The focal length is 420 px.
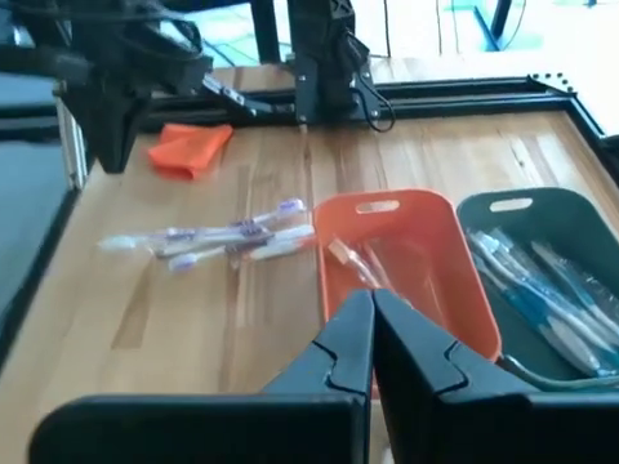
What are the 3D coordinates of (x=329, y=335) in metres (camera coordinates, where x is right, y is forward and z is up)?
(0.004, 0.077, -0.019)

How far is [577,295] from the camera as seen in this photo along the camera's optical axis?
38.5 cm

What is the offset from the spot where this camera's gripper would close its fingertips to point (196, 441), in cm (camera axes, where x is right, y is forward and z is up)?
(-2.7, -7.2, 0.1)

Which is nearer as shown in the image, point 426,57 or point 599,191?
point 599,191

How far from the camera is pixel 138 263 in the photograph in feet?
1.663

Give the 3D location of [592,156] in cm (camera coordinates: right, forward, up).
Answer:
(40.5, 56.7, 10.8)

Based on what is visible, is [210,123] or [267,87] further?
[267,87]

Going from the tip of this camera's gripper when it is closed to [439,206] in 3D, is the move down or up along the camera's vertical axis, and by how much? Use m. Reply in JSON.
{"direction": "up", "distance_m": 0.045}

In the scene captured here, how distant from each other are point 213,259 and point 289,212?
0.362ft

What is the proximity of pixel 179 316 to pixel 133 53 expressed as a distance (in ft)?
0.856

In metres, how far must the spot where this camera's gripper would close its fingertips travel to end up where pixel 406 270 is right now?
0.367

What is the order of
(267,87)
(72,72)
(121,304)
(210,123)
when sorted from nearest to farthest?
(72,72) < (121,304) < (210,123) < (267,87)

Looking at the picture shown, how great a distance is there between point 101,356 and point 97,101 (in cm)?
25.1

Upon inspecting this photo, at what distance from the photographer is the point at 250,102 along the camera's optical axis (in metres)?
0.643

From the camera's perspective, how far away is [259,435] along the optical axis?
36mm

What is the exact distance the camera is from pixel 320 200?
1.808 ft

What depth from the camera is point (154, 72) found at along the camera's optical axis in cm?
35.6

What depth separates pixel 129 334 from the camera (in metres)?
0.450

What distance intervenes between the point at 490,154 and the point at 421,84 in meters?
0.181

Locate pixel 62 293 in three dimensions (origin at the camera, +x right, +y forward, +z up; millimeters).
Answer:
(-279, 489, -69)

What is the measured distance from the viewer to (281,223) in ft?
1.736

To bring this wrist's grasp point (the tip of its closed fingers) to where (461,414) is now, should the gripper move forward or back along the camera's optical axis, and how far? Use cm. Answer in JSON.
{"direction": "back", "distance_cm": 5.9}

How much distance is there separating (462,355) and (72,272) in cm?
53.3

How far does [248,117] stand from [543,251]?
45.1 cm

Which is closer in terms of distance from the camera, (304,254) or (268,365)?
(268,365)

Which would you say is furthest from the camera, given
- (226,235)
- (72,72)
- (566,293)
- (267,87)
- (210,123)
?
(267,87)

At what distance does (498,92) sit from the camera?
2.203ft
